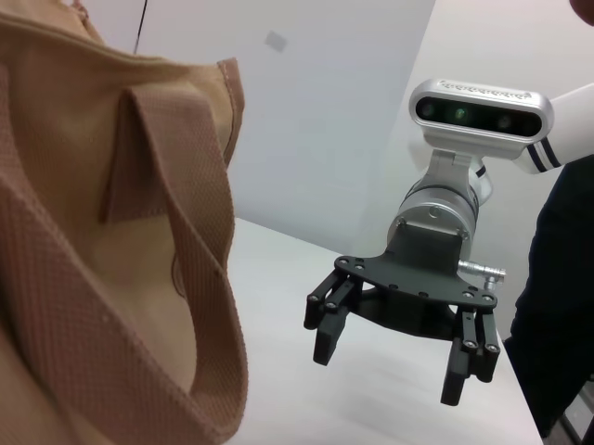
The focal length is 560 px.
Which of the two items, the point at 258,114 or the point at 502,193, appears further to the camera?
the point at 502,193

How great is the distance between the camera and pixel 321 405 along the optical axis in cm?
48.8

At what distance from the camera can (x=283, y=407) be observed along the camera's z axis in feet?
1.53

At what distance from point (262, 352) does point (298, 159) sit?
479 millimetres

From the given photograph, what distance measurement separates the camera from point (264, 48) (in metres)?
0.91

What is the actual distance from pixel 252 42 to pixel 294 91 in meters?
0.10

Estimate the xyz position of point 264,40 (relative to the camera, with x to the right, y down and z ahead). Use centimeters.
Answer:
(-4.3, -29.6, 90.7)

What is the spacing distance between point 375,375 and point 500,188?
42.37 inches

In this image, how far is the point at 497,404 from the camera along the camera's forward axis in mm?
596

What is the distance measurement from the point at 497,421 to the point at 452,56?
46.20 inches

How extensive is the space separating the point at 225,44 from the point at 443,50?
31.66 inches

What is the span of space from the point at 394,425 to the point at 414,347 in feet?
0.59

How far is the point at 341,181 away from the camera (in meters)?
0.96

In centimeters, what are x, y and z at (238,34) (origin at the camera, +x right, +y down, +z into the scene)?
(-8.3, -30.5, 90.8)

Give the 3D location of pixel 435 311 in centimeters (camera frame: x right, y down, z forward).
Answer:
(8.9, 5.3, 34.8)

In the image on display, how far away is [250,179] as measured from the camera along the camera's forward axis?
0.97 metres

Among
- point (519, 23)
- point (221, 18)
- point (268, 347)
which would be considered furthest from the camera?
point (519, 23)

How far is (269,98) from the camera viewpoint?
3.057ft

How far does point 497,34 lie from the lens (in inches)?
58.62

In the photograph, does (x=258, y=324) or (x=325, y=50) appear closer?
(x=258, y=324)

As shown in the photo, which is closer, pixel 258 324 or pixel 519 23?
pixel 258 324

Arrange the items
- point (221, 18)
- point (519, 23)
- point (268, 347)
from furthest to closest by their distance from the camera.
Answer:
point (519, 23) > point (221, 18) > point (268, 347)

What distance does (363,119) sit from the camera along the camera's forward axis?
3.053ft
